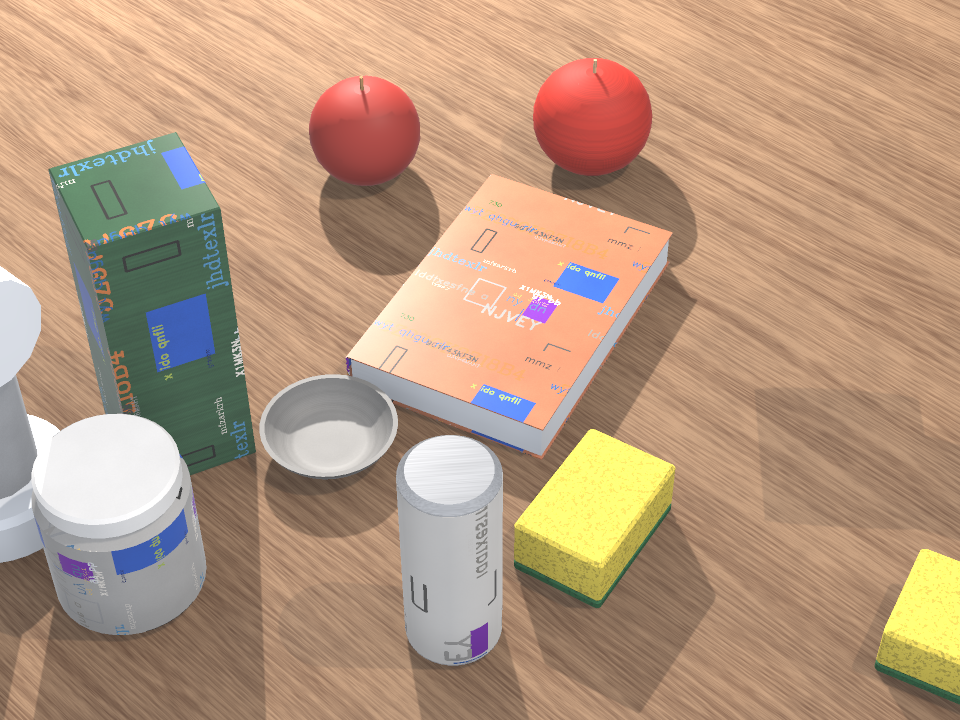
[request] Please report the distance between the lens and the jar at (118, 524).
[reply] 0.900 meters
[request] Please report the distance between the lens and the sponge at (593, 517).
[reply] 0.973 meters
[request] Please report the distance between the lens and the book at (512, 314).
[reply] 1.103 meters
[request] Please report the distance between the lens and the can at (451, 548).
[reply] 0.875 meters
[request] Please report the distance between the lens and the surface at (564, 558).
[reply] 0.963 meters
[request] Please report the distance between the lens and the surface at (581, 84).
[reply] 1.190 meters
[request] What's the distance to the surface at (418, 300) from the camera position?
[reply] 1.112 meters
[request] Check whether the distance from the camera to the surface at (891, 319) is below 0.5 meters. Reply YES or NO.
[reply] NO
